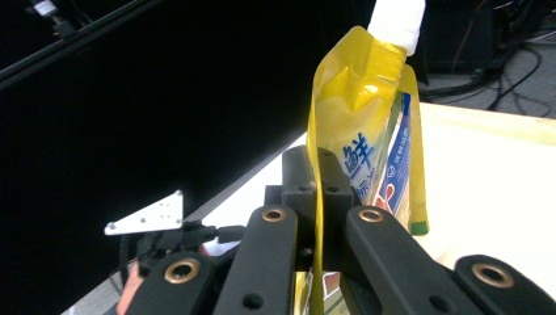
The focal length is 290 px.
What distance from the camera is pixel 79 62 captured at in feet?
2.801

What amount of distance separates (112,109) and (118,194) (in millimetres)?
309

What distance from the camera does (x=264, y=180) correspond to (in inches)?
20.54

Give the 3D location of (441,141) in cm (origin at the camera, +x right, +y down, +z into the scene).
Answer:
(24.3, -2.4, 42.2)

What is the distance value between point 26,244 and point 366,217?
1229 millimetres

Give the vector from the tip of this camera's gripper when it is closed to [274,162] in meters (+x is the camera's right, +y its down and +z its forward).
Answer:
(-0.014, 0.003, 0.440)

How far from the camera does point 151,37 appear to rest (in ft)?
3.045

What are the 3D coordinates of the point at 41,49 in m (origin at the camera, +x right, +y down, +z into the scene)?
(-0.677, -0.310, 0.812)

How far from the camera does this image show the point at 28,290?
96.6 centimetres

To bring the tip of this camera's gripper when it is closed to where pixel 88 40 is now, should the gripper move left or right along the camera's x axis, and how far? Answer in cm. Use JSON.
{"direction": "left", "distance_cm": 57.8}

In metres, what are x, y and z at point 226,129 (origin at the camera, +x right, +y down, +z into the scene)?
(-0.211, -0.115, 1.175)

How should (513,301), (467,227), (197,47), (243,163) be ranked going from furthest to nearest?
(243,163)
(197,47)
(467,227)
(513,301)

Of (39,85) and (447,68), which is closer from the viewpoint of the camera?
(39,85)

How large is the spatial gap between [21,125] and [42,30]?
279 mm

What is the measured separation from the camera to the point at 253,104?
3.961 feet

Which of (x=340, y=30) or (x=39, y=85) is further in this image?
(x=340, y=30)

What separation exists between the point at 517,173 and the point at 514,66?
1666 mm

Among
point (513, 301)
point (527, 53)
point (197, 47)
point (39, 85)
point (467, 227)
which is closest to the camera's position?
point (513, 301)

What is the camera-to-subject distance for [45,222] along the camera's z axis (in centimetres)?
93.4

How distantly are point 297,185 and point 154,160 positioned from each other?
3.549 feet

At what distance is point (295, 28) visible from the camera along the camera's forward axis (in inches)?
47.72

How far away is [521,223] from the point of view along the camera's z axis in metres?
0.292

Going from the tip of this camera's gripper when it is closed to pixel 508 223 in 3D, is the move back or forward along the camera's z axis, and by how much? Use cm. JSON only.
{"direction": "forward", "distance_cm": 18.4}

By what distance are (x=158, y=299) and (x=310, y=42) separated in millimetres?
1350

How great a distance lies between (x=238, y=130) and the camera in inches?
47.46

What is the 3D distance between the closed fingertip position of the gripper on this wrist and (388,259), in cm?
5.9
